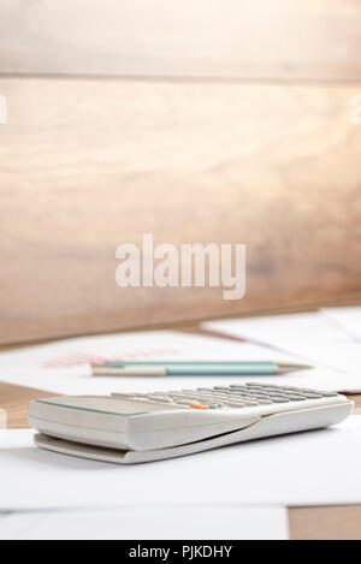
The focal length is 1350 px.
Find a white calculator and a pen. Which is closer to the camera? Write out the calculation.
White calculator: at (178, 419), depth ≈ 60.5 cm
Pen: at (193, 368), depth ≈ 83.0 cm
Comparison: 60.5 < 83.0
Closer: white calculator
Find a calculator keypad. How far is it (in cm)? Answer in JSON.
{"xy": [230, 395], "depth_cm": 67.3}
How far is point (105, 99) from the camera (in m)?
1.119
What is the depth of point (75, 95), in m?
1.098
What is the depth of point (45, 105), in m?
1.077
